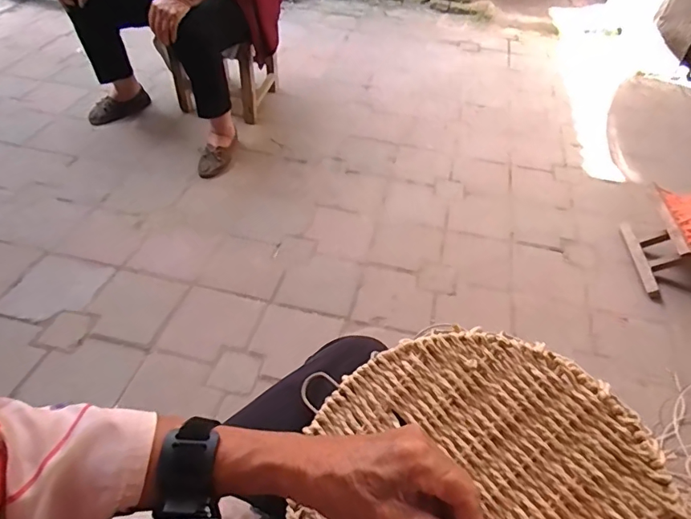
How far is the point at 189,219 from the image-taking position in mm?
1418

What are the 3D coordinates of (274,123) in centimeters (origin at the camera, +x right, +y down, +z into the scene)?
(-27.3, -52.4, 181.9)

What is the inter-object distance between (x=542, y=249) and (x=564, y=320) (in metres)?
0.23

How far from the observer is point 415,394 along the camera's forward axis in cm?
38.9

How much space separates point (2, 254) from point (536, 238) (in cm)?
155.3

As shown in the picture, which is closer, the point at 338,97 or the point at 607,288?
the point at 607,288

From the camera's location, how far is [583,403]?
344mm

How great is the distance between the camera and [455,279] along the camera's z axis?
4.210 feet

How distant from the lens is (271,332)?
1.11m

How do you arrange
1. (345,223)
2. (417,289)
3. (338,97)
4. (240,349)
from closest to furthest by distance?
(240,349)
(417,289)
(345,223)
(338,97)

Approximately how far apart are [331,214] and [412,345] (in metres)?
1.09

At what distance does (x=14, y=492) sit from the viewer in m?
0.29

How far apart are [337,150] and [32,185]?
99.4 centimetres

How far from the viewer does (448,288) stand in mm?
1265

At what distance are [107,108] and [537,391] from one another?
6.297 ft

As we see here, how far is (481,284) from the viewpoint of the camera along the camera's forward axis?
127.5cm

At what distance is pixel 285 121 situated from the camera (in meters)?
1.84

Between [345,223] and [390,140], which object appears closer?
[345,223]

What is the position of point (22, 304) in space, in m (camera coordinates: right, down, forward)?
(-0.783, 0.108, 1.169)

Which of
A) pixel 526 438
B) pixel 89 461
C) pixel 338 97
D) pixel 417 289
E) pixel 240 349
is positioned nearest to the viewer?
pixel 89 461

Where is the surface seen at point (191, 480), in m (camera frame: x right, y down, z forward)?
(-0.102, 0.146, 0.315)

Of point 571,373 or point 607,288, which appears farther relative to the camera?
point 607,288

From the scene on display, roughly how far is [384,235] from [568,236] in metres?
0.58
